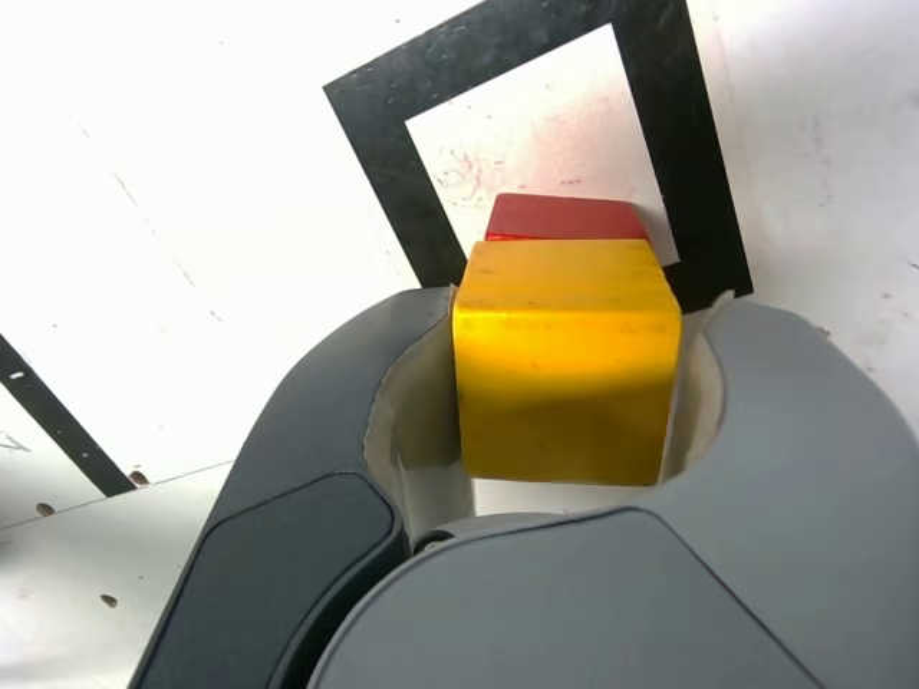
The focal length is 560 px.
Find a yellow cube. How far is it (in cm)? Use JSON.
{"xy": [565, 359], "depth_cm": 9.8}
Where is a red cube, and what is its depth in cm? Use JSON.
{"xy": [566, 217], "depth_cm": 15.1}
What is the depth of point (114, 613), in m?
0.310
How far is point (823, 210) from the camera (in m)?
0.159
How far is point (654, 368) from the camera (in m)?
0.096
